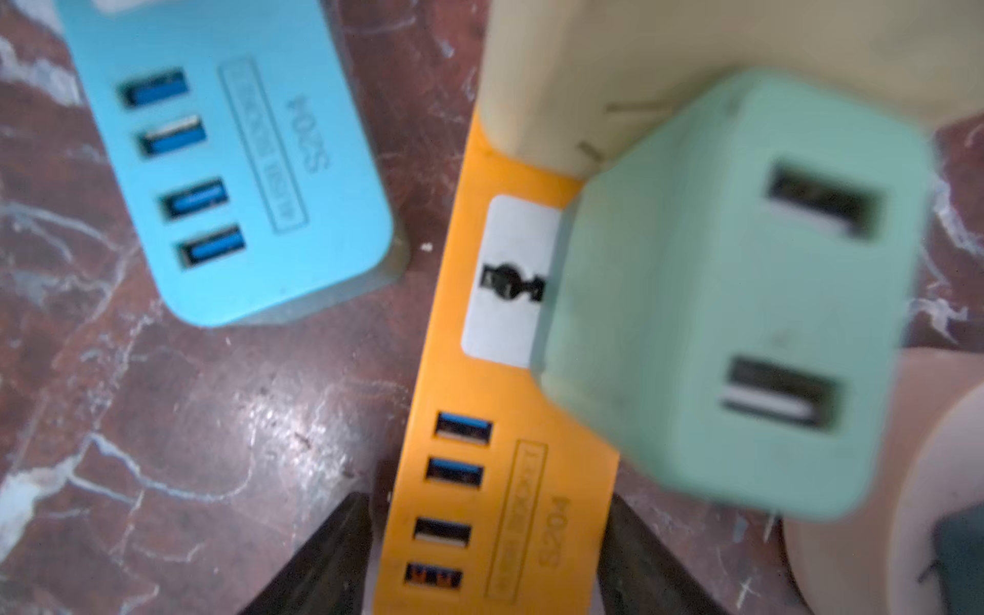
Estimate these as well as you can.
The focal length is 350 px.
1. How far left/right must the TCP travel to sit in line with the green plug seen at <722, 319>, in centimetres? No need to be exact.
2cm to the right
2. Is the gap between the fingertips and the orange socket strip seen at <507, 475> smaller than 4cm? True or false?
true
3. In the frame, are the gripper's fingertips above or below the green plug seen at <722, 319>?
below
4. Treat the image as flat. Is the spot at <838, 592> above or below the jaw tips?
below
